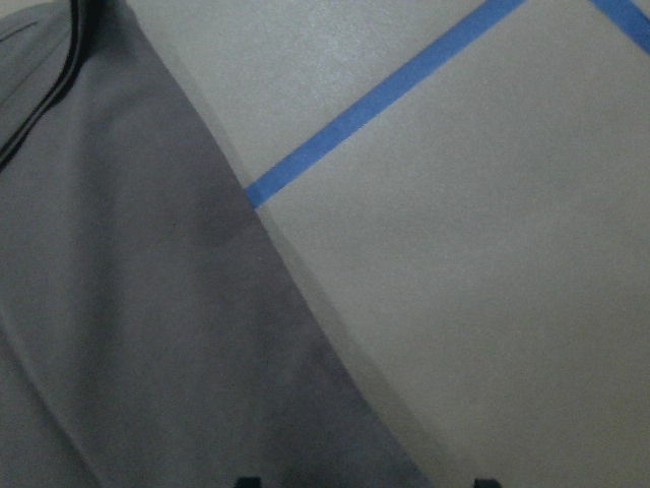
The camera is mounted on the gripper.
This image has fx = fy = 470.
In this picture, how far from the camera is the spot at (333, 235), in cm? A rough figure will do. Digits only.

18

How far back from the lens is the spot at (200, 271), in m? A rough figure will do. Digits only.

0.19

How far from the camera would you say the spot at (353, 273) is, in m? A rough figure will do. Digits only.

0.18

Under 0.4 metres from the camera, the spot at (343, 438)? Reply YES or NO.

YES

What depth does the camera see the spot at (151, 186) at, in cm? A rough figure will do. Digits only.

20

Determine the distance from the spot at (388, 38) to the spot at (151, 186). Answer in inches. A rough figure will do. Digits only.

5

